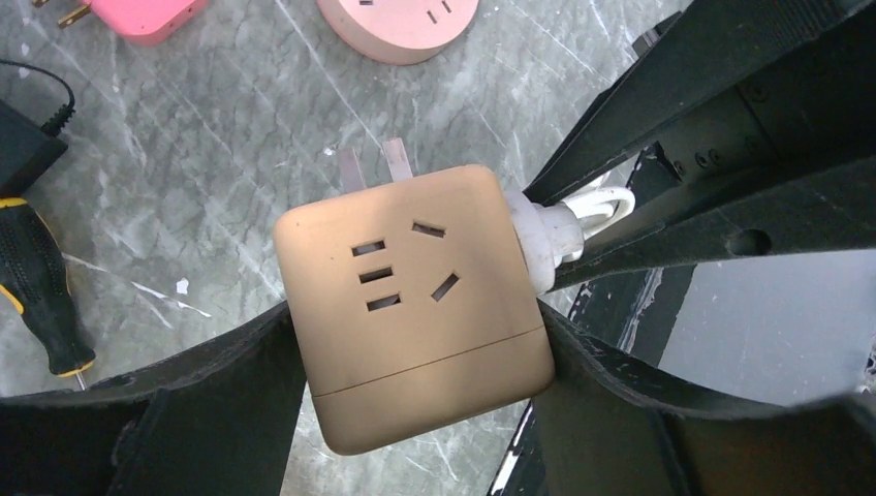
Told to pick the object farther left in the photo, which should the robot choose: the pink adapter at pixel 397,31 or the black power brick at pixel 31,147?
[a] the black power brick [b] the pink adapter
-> a
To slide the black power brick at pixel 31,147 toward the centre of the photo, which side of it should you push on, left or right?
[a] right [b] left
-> b
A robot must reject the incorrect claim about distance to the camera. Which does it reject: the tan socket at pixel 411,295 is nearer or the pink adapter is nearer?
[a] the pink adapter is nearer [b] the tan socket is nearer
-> a
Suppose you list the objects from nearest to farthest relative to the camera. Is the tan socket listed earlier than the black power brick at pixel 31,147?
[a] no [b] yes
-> b
